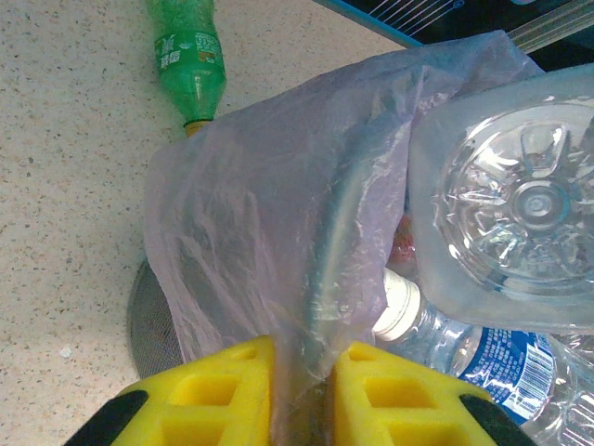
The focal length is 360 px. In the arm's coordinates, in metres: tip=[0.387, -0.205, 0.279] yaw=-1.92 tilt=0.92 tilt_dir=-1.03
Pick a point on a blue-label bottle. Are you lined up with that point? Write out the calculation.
Blue-label bottle: pixel (497, 362)
Where the gripper would land if lowered straight down: (99, 311)
Gap right in the image ≈ 0.102 m
Gap up in the image ≈ -0.013 m
Image right, in the arm's axes = (cos(yaw), sin(yaw)) = (cos(-1.92), sin(-1.92)) = (-0.342, -0.940)
Image up, in the arm's axes = (-sin(yaw), cos(yaw)) = (0.940, -0.342)
Move = gap right · image right + gap up · image up = 0.102 · (-0.342, -0.940) + (-0.013) · (0.940, -0.342) = (-0.047, -0.091) m
Target = tip + move = (0.387, -0.205) + (-0.047, -0.091) = (0.340, -0.296) m
Length of the move = √((-0.047)² + (-0.091)²) = 0.102 m
Lined up (within 0.02 m)? 0.102 ≥ 0.02, so no
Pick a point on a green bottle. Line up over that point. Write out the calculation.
Green bottle: pixel (190, 56)
Where the gripper would land if lowered straight down: (99, 311)
Gap right in the image ≈ 0.038 m
Gap up in the image ≈ 0.218 m
Image right, in the arm's axes = (cos(yaw), sin(yaw)) = (cos(-1.92), sin(-1.92)) = (-0.342, -0.940)
Image up, in the arm's axes = (-sin(yaw), cos(yaw)) = (0.940, -0.342)
Move = gap right · image right + gap up · image up = 0.038 · (-0.342, -0.940) + 0.218 · (0.940, -0.342) = (0.192, -0.110) m
Target = tip + move = (0.387, -0.205) + (0.192, -0.110) = (0.579, -0.315) m
Length of the move = √(0.192² + (-0.110)²) = 0.221 m
Lined up to begin with (within 0.02 m)? 0.221 ≥ 0.02, so no
